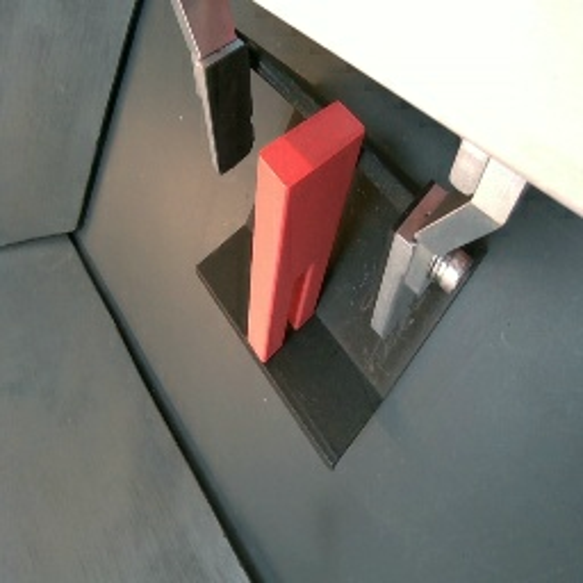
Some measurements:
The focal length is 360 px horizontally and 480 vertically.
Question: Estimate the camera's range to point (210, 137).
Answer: Depth: 15.4cm.

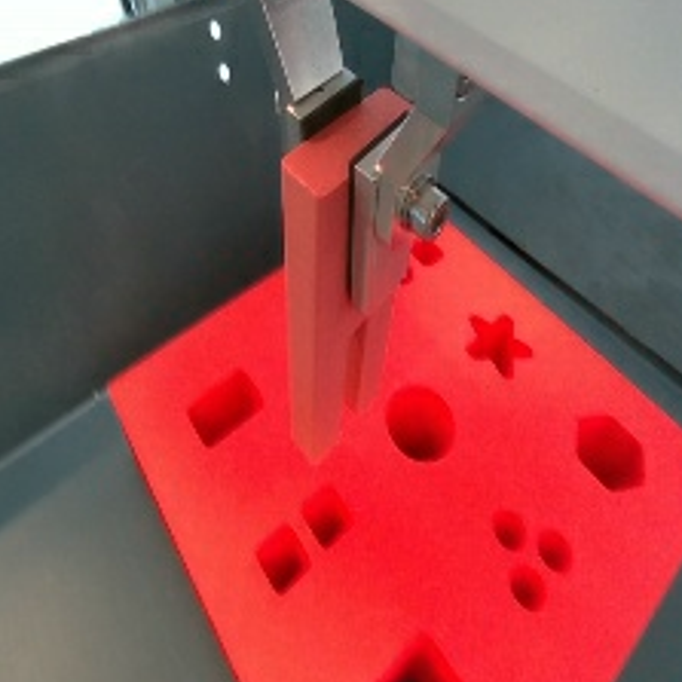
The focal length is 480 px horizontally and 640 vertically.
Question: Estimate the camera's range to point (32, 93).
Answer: Depth: 23.9cm.

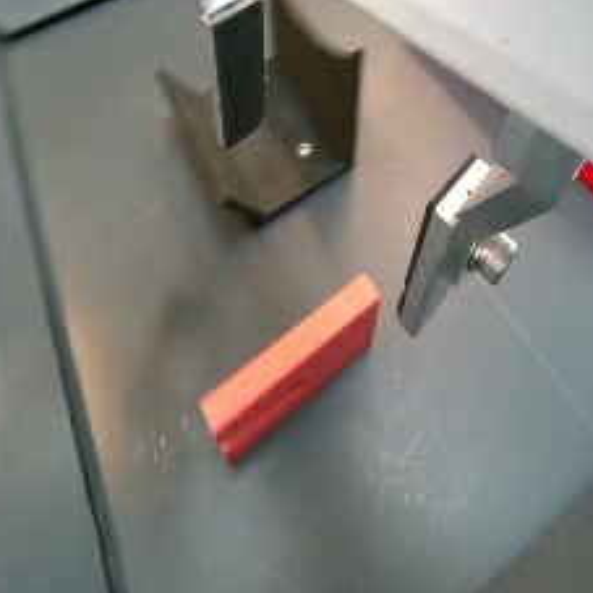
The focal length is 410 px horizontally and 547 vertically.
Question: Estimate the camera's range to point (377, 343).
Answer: Depth: 25.1cm.

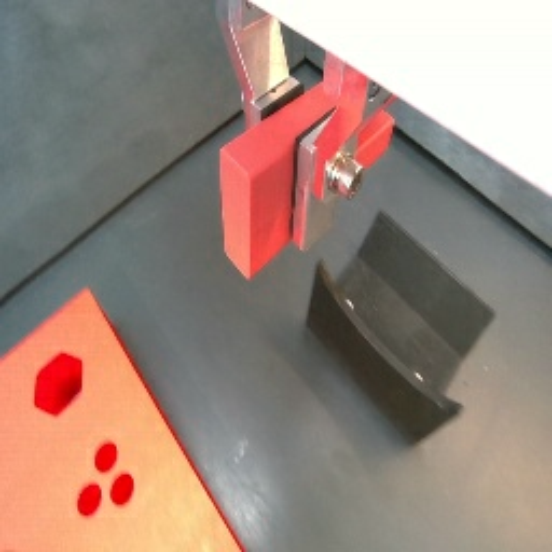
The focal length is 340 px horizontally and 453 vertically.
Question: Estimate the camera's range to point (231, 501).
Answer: Depth: 25.6cm.

